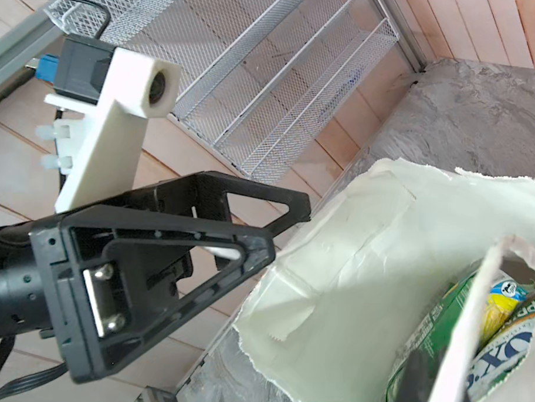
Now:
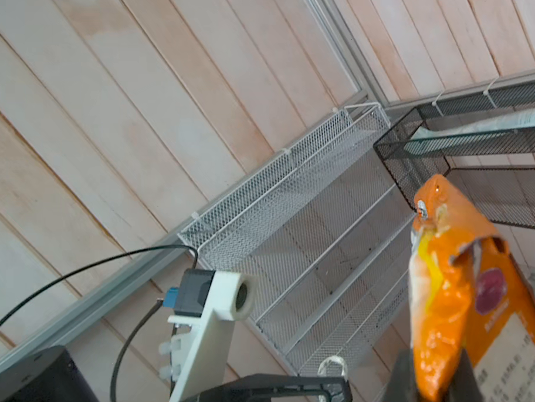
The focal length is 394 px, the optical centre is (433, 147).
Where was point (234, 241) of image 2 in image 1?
[122, 19]
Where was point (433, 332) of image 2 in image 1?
moved
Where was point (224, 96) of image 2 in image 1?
out of view
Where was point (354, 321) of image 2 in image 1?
[294, 115]
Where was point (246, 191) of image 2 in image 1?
out of view
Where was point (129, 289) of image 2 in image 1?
[3, 77]
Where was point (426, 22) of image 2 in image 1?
out of view
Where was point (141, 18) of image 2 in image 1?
out of view
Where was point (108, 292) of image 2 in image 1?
out of view
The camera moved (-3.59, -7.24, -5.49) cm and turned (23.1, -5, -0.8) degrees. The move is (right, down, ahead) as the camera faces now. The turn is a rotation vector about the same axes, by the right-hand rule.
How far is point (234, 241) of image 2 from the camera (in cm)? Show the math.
In image 1: (122, 19)
Lens distortion: small, but non-square pixels can throw off triangulation
Depth ~ 57.3 cm
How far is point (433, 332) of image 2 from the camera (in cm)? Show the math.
In image 1: it moved, so can't triangulate
Depth ~ 7.9 cm
